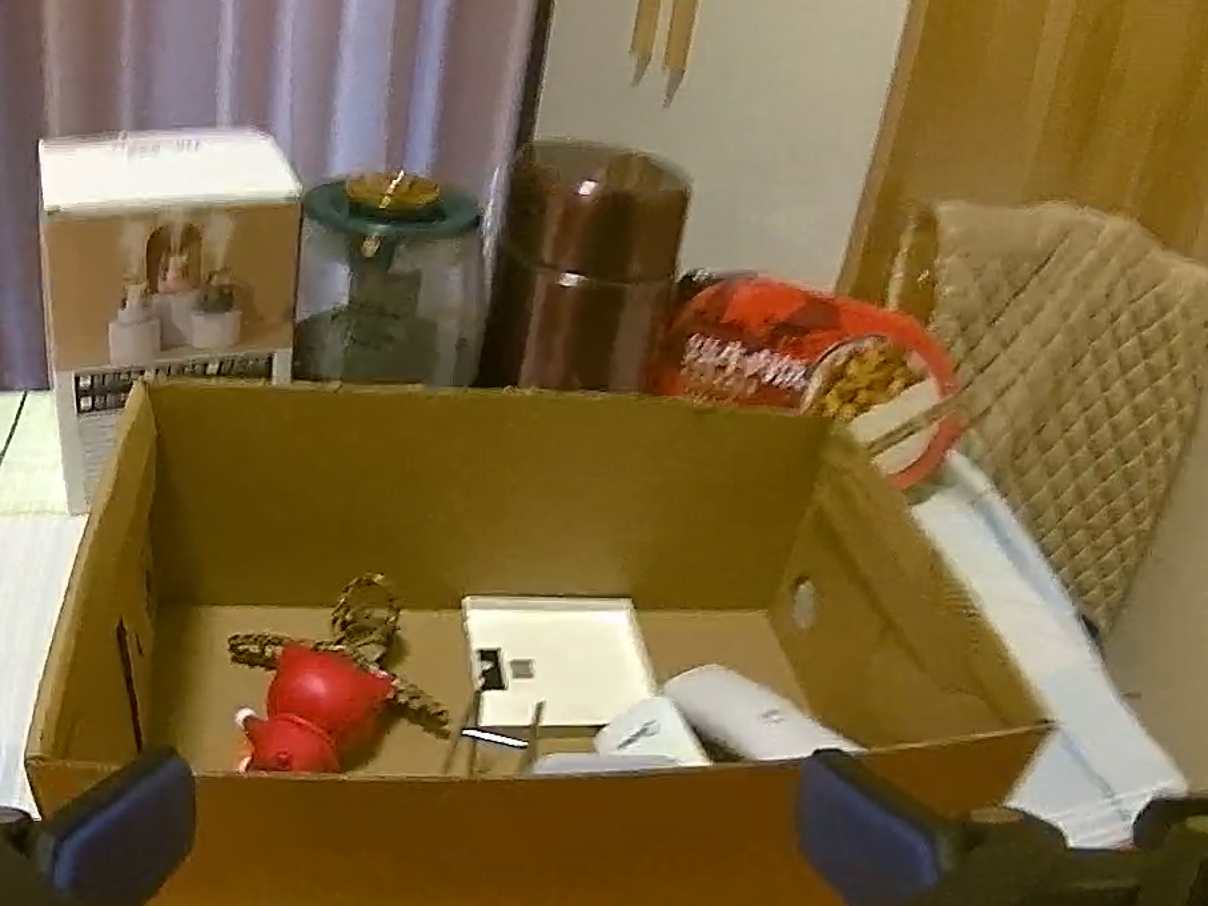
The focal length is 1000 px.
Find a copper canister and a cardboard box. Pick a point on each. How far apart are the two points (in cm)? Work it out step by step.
Copper canister: pixel (586, 263), depth ≈ 55.0 cm
Cardboard box: pixel (763, 552), depth ≈ 51.4 cm
Offset in the image plane ≈ 18.6 cm
Depth offset = 55.0 - 51.4 = 3.6 cm
Straight-line distance = √(offset in the image plane² + depth offset²) = √(18.6² + 3.6²) = 18.9 cm
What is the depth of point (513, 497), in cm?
47.2
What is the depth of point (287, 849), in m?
0.275
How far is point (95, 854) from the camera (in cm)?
10.0
